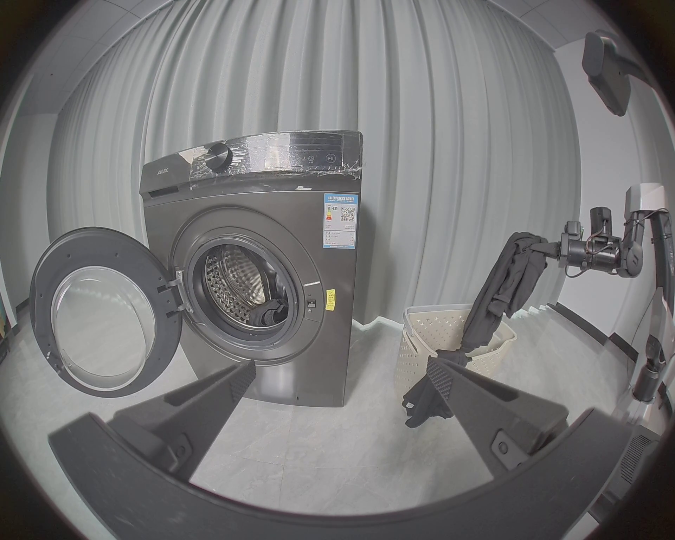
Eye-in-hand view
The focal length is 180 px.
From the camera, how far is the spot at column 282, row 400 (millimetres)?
564
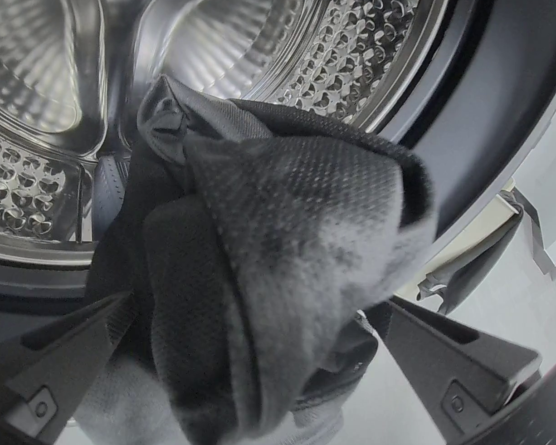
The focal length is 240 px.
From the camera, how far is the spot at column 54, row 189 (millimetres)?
202
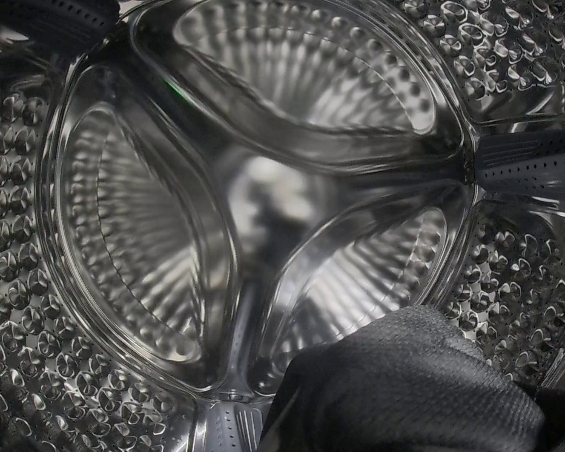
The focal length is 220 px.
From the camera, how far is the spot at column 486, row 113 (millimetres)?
176
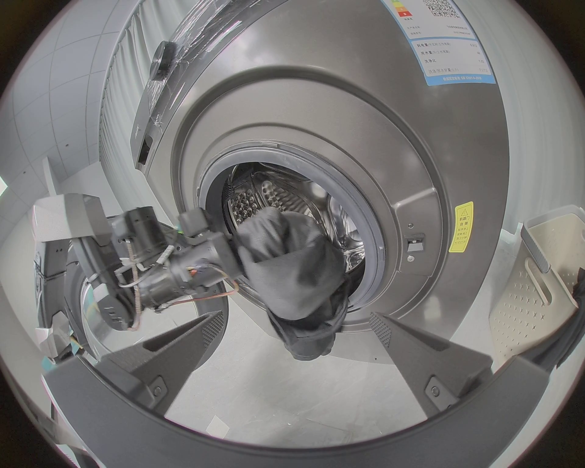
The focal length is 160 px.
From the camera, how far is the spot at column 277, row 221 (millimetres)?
178
